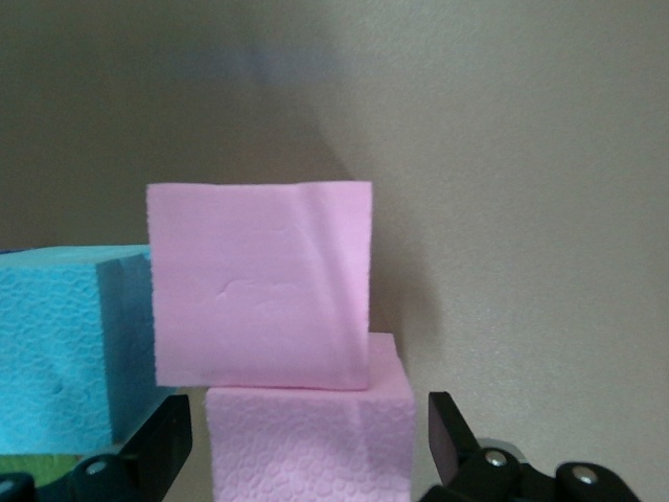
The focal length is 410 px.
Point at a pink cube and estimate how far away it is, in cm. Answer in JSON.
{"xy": [308, 445], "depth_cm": 11.3}
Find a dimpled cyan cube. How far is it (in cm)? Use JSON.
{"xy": [63, 344], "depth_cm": 11.4}
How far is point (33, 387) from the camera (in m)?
0.12
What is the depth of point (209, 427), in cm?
11.4
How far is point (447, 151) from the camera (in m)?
0.16
